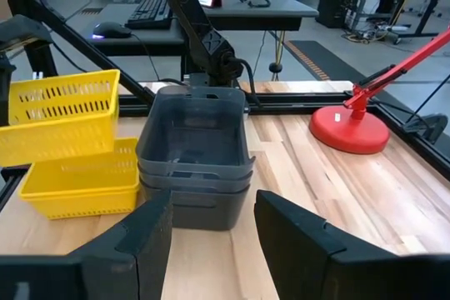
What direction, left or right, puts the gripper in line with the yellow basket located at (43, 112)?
left
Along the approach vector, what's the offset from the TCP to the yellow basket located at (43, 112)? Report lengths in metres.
0.265
